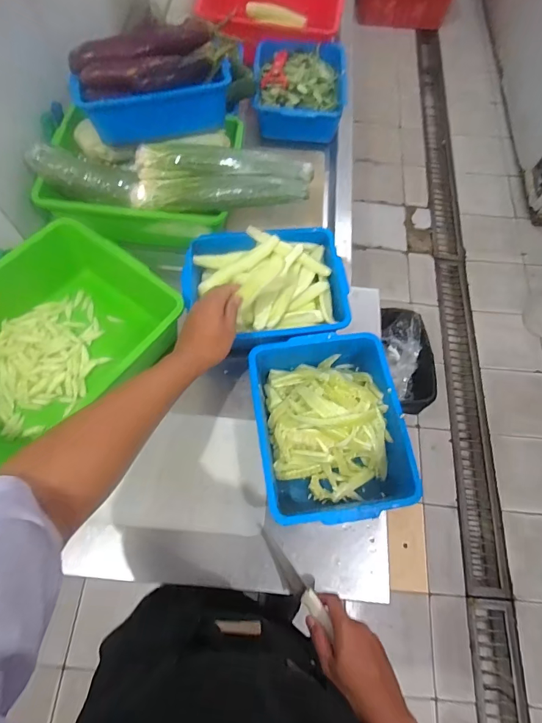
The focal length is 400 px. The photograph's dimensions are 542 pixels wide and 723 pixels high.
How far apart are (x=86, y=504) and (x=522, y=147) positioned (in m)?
2.543

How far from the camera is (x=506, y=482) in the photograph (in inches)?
64.91

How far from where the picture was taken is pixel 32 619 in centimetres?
27.5

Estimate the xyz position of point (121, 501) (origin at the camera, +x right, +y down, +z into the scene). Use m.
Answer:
(-0.251, 0.234, 0.663)

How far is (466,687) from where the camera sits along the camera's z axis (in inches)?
51.13

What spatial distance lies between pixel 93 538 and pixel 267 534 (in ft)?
0.911

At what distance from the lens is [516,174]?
206.8 centimetres

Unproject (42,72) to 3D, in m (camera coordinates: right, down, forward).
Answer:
(-0.489, -0.617, 0.847)

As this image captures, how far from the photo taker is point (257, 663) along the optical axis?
0.433 meters

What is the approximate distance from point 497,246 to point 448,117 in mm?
1043

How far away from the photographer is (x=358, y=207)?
6.445ft

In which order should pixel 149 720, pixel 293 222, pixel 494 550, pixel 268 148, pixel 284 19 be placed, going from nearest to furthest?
pixel 149 720 < pixel 293 222 < pixel 268 148 < pixel 284 19 < pixel 494 550

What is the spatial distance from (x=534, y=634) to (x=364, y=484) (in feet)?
4.107

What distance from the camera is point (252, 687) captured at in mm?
418

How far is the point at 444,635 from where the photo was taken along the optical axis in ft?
4.455

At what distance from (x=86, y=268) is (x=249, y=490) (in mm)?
574

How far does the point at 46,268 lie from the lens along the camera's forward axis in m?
0.782

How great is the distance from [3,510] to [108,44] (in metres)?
0.865

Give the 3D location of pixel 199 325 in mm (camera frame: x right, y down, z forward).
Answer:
(-104, -53, 573)

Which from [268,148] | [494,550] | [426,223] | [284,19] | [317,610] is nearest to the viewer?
[317,610]

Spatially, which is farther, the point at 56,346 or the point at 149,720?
the point at 56,346

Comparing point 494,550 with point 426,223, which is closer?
point 494,550

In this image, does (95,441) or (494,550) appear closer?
(95,441)
